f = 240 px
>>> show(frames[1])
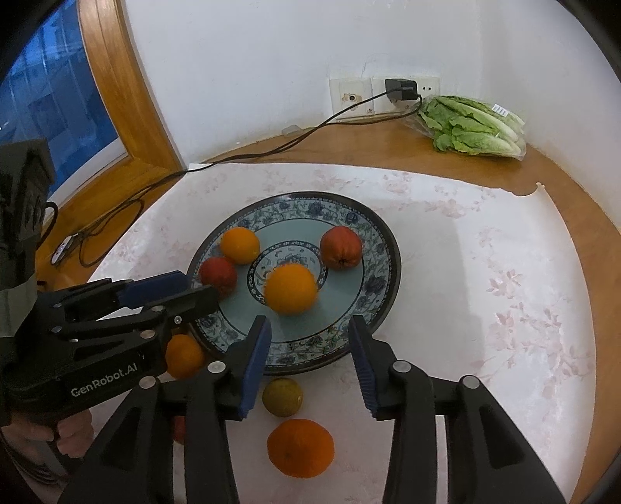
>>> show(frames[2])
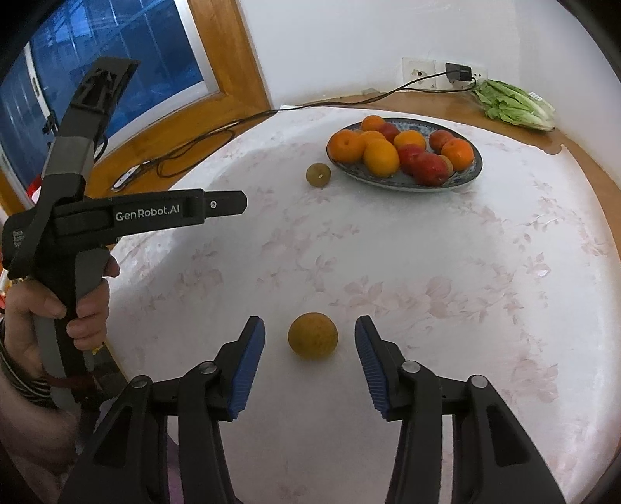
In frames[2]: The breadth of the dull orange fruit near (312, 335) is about 1.1 in.
